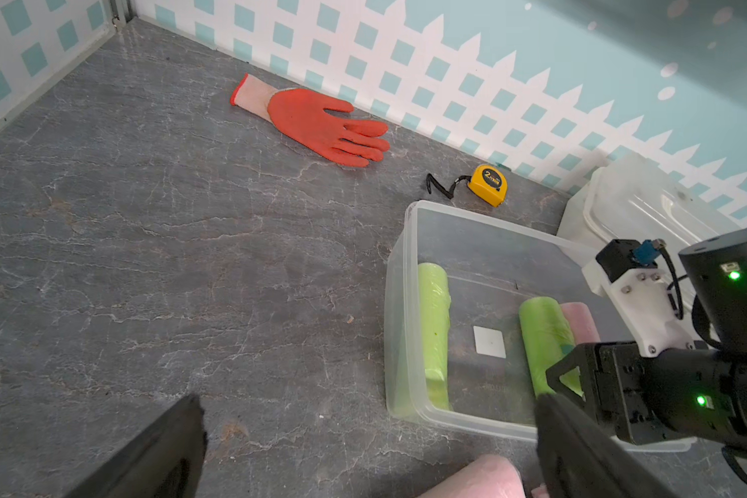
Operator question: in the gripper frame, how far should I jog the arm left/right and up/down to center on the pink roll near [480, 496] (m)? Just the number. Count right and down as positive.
[0.092, 0.215]
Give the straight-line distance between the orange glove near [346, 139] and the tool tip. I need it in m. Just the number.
0.428
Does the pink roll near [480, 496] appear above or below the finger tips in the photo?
Below
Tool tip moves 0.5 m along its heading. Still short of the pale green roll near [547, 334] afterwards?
No
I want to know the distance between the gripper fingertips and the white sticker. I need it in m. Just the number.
0.347
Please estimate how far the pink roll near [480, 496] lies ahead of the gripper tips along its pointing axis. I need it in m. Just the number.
0.087
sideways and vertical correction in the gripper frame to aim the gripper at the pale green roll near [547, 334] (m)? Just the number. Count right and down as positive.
[0.206, 0.186]
